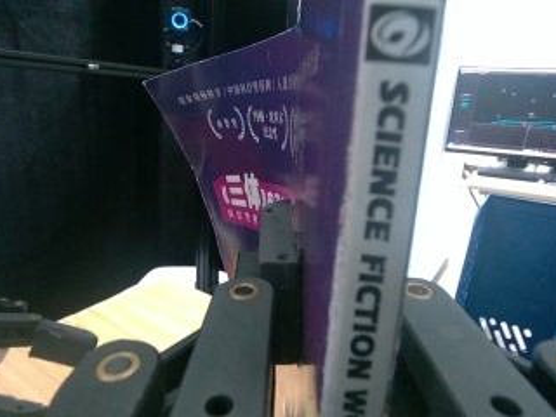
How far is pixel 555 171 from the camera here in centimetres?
152.5

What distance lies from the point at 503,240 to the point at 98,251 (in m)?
1.36

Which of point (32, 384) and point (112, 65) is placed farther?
point (112, 65)

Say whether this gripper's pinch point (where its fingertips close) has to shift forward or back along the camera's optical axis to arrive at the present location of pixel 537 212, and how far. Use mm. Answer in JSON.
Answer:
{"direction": "forward", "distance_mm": 251}

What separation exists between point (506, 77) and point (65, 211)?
173.1 cm

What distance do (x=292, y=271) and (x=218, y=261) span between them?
173.6 centimetres

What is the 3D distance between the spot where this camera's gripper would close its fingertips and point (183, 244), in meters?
1.70

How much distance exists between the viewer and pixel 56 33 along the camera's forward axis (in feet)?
3.74

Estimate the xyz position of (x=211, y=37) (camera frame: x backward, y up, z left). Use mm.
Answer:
(-1495, 681, 266)

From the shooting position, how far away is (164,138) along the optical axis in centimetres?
156.2

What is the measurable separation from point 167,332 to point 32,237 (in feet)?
2.81

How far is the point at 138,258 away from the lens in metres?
1.57

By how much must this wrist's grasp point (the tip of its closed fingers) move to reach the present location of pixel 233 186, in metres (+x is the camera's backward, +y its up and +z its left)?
(-0.060, 0.016, 0.028)

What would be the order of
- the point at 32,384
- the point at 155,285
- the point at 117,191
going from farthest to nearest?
the point at 117,191 > the point at 155,285 > the point at 32,384

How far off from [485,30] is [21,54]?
1.78 meters

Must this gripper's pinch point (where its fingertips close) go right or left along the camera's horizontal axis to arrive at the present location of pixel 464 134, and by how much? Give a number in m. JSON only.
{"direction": "right", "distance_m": 0.784}

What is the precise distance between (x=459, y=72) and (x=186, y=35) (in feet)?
3.68

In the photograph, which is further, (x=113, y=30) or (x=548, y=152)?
(x=548, y=152)

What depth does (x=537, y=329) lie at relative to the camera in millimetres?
385

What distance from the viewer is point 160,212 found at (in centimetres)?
163.5

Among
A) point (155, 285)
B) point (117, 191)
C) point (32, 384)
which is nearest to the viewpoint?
point (32, 384)

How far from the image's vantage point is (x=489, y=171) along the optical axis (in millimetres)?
1497

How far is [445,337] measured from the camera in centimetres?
6.1

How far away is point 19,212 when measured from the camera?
114.0cm

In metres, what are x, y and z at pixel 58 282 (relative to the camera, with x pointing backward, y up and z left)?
(-1.286, -0.254, 0.755)

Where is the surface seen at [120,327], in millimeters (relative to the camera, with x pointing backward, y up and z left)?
(-591, -187, 247)

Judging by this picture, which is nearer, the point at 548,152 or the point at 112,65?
the point at 112,65
